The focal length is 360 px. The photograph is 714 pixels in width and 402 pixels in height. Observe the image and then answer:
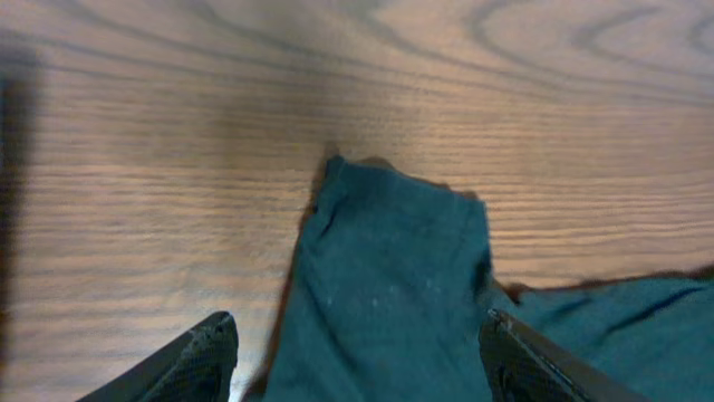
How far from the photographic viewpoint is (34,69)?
0.191 meters

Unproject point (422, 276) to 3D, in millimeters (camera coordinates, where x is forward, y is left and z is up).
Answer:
(235, -40, -48)

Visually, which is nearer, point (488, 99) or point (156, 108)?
point (156, 108)

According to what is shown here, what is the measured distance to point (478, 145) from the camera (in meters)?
0.260

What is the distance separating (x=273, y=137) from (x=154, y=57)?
82mm

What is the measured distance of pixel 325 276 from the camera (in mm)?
218

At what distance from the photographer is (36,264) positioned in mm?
181

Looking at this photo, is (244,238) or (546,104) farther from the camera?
(546,104)

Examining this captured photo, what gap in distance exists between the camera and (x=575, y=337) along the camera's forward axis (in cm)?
26.1

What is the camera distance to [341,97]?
237mm

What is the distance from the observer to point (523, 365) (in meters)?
0.071

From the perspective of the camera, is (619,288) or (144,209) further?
(619,288)

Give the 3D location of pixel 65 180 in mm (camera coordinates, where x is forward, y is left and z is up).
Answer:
(189, 155, 11)

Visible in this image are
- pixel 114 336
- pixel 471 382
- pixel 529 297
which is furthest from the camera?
pixel 529 297

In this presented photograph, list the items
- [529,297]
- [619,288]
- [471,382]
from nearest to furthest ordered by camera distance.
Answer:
[471,382], [529,297], [619,288]

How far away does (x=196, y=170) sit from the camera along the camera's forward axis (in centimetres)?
20.7

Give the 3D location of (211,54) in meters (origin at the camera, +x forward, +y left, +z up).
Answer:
(0.218, 0.090, 0.089)

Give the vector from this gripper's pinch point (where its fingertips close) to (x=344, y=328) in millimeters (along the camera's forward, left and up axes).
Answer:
(119, 9, -42)

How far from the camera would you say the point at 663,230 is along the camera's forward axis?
0.298 metres

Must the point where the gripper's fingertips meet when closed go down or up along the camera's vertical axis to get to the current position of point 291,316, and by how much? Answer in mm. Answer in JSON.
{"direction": "down", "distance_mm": 32}

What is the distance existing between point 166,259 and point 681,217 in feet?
1.295

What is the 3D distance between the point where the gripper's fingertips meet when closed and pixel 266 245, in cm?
12.9

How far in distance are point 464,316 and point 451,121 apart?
13.4 centimetres

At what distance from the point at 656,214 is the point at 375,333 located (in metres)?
0.260

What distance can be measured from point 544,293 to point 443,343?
8.9cm

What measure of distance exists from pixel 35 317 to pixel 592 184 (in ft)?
1.207

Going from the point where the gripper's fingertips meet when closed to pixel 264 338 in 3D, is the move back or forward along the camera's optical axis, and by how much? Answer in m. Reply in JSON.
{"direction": "forward", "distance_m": 0.110}
